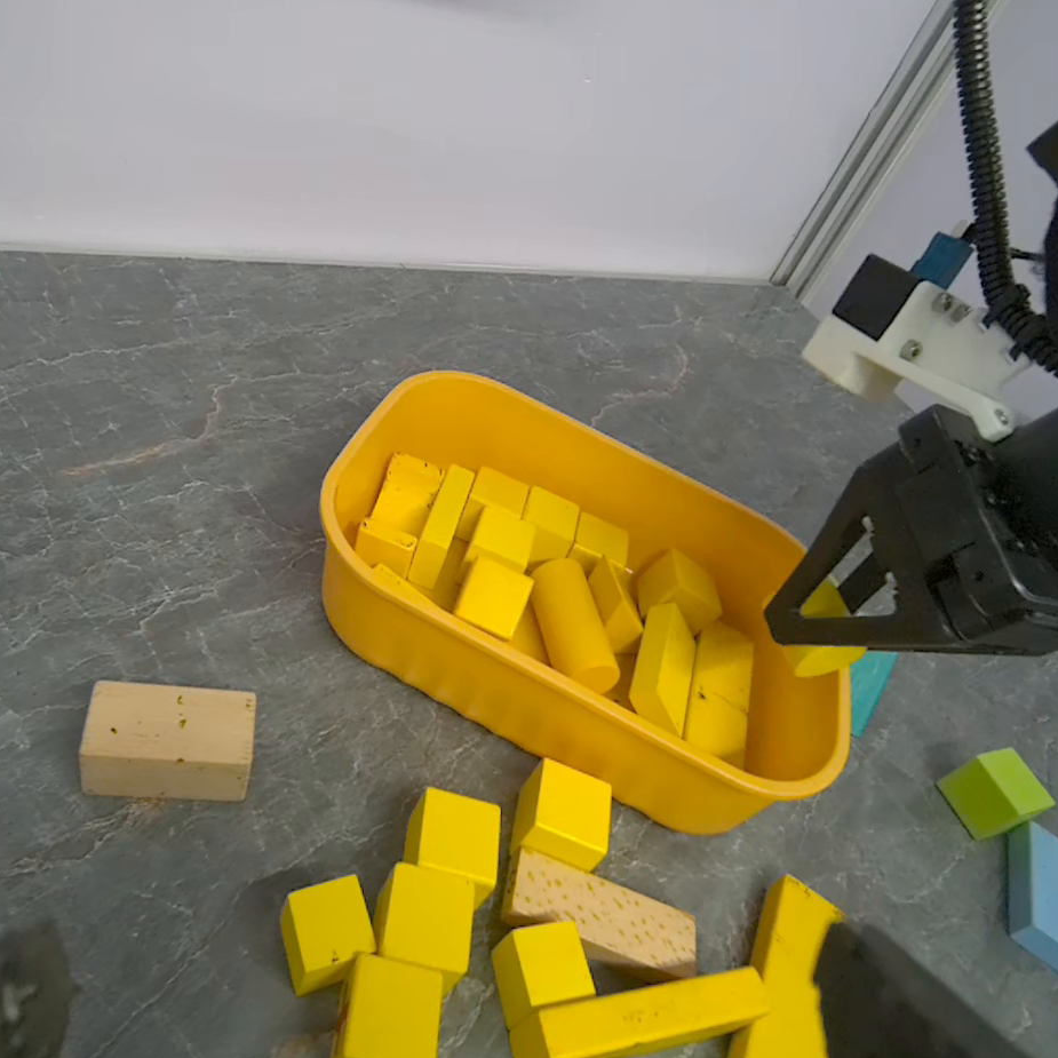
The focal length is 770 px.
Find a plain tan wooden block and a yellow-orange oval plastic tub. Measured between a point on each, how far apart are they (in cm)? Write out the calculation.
Plain tan wooden block: at (162, 737), depth ≈ 28.0 cm
Yellow-orange oval plastic tub: at (452, 418), depth ≈ 42.3 cm
Gap across the image ≈ 17.1 cm
Depth gap = 42.3 − 28.0 = 14.3 cm
Distance = √(gap across the image² + depth gap²) = √(17.1² + 14.3²) = 22.3 cm
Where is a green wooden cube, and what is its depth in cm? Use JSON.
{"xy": [994, 794], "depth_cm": 37.9}
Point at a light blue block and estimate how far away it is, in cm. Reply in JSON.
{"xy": [1047, 870], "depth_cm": 36.7}
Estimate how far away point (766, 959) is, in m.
0.302
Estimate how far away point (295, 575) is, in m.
0.384
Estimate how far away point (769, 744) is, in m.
0.357
